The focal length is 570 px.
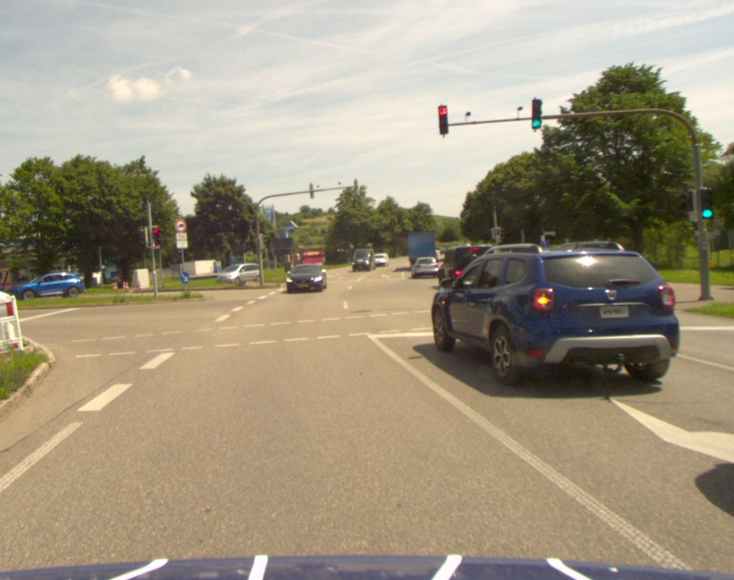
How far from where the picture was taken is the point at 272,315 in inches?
703

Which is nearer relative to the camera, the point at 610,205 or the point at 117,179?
the point at 610,205

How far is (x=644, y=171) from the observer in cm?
4170

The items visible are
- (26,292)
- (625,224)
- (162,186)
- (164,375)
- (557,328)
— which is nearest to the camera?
(557,328)

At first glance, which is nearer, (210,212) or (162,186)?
(162,186)

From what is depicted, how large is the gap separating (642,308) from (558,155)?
1680 inches

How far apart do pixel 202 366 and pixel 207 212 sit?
201ft

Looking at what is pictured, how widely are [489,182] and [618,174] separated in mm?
10394

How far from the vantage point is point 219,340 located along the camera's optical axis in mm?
12609

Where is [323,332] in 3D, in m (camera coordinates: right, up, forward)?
(-1.14, -0.98, 13.47)

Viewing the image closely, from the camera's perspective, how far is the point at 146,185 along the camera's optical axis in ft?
162

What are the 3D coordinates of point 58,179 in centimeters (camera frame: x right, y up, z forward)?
(-2552, 912, 4297)

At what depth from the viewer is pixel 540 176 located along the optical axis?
45.8m

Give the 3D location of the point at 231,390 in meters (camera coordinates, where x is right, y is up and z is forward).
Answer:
(-1.85, -1.34, 7.44)

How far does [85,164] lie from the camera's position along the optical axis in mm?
44472

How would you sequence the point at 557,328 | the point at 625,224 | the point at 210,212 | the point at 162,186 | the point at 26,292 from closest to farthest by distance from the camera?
the point at 557,328, the point at 26,292, the point at 625,224, the point at 162,186, the point at 210,212

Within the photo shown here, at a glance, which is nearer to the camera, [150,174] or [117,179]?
[117,179]

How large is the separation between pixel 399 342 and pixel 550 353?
17.4ft

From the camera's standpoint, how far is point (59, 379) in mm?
8204

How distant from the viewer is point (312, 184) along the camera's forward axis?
3350 cm

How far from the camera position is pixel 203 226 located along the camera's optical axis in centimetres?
6157

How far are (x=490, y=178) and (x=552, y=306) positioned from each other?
50338 mm

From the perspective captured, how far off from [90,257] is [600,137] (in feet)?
131
